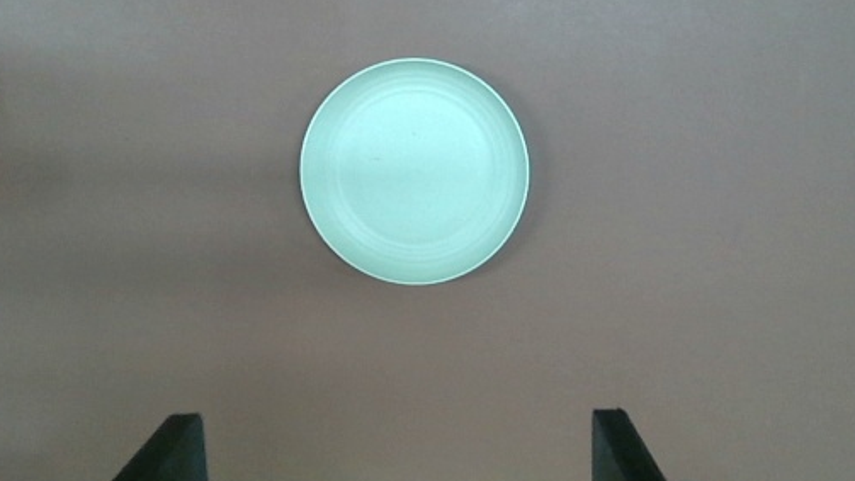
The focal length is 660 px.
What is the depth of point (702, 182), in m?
0.656
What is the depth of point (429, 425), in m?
0.721
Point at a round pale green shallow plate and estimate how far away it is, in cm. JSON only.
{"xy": [413, 167], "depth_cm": 65.9}
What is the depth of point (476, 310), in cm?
69.3
